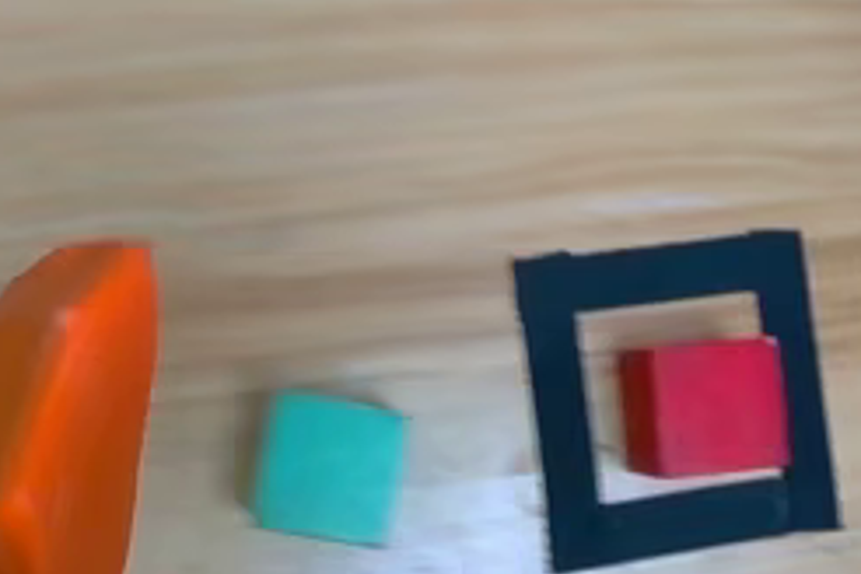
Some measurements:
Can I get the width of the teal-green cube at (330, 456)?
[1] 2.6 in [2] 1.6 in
2

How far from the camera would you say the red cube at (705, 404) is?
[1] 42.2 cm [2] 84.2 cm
1

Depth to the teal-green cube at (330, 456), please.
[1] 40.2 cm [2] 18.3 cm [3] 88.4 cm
1

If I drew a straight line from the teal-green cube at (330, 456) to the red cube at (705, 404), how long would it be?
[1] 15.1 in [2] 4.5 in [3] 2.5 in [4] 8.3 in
2

